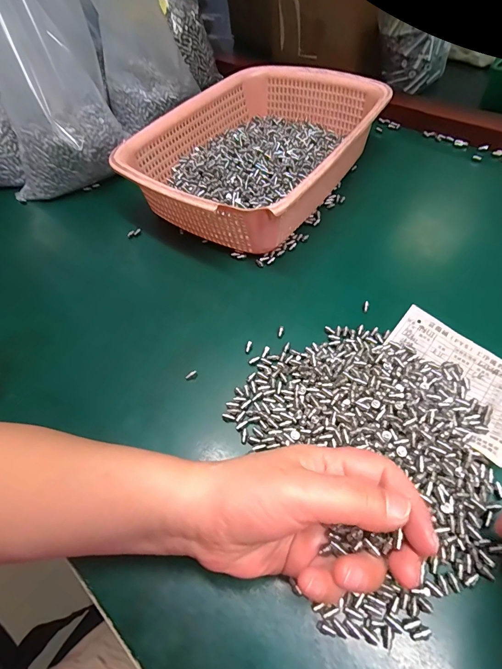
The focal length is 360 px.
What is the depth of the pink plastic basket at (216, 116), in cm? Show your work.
Endpoints: (182, 229), (342, 71)
Real size ~ 26.4 cm
Size in pixels = sqrt((342 - 182)**2 + (229 - 71)**2) = 225 px
Depth = focal length * real size / size in pixels = 360 * 26.4 / 225 = 42.2 cm
